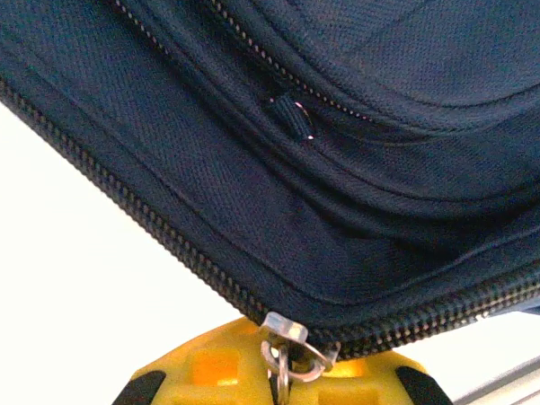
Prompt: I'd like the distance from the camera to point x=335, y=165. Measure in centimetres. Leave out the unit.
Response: 9.9

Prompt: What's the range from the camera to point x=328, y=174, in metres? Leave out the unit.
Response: 0.098

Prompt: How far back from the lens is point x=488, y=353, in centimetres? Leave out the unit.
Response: 29.6

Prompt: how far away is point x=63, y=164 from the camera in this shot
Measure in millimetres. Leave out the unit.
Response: 164

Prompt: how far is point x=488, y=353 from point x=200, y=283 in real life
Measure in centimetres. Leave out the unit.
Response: 25.8

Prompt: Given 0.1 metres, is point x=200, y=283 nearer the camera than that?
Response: No

